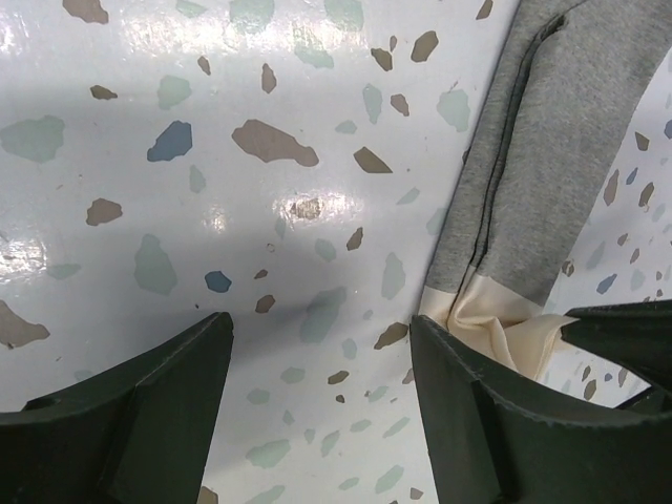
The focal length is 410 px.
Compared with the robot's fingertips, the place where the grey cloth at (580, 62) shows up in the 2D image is higher.
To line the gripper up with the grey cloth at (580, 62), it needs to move 12 cm to the right.
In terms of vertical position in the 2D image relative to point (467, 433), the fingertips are further up.
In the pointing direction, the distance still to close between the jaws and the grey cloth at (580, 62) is 11 cm.
